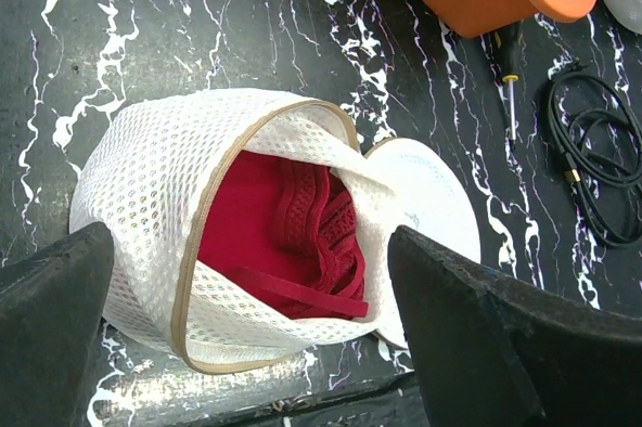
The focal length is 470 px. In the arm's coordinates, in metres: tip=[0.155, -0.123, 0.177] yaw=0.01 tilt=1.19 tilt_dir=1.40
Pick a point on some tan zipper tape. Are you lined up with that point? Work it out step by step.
Tan zipper tape: pixel (192, 243)
Spot straight below the gripper: (146, 272)
Offset right in the image ≈ -0.013 m (measured parallel to the ground, though from here the point appears right of the landing spot)
Offset up in the image ≈ -0.001 m
Image right, in the arm's axes = (cos(yaw), sin(yaw)) = (cos(0.01), sin(0.01)) = (1.000, 0.010)
Image up, in the arm's axes = (-sin(yaw), cos(yaw)) = (-0.010, 1.000)
Move = offset right · image right + offset up · image up = -0.013 · (1.000, 0.010) + (-0.001) · (-0.010, 1.000) = (-0.013, -0.001) m
Goal = tip + move = (0.155, -0.123) + (-0.013, -0.001) = (0.142, -0.124) m
Distance to move = √((-0.013)² + (-0.001)²) = 0.013 m
Lined up (within 0.02 m)? 0.013 < 0.02, so yes
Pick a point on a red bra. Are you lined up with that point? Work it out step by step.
Red bra: pixel (279, 240)
Spot straight below the gripper: (146, 272)
Offset right in the image ≈ 0.066 m
Offset up in the image ≈ 0.017 m
Image right, in the arm's axes = (cos(yaw), sin(yaw)) = (cos(0.01), sin(0.01)) = (1.000, 0.010)
Image up, in the arm's axes = (-sin(yaw), cos(yaw)) = (-0.010, 1.000)
Move = offset right · image right + offset up · image up = 0.066 · (1.000, 0.010) + 0.017 · (-0.010, 1.000) = (0.066, 0.018) m
Goal = tip + move = (0.155, -0.123) + (0.066, 0.018) = (0.221, -0.105) m
Distance to move = √(0.066² + 0.018²) = 0.068 m
Lined up (within 0.02 m)? 0.068 ≥ 0.02, so no
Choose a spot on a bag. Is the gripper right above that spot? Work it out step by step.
Bag: pixel (177, 138)
Spot straight below the gripper: (146, 272)
Offset right in the image ≈ -0.015 m (measured parallel to the ground, though from here the point appears right of the landing spot)
Offset up in the image ≈ 0.045 m
Image right, in the arm's axes = (cos(yaw), sin(yaw)) = (cos(0.01), sin(0.01)) = (1.000, 0.010)
Image up, in the arm's axes = (-sin(yaw), cos(yaw)) = (-0.010, 1.000)
Move = offset right · image right + offset up · image up = -0.015 · (1.000, 0.010) + 0.045 · (-0.010, 1.000) = (-0.015, 0.045) m
Goal = tip + move = (0.155, -0.123) + (-0.015, 0.045) = (0.140, -0.078) m
Distance to move = √((-0.015)² + 0.045²) = 0.047 m
Lined up (within 0.02 m)? 0.047 ≥ 0.02, so no
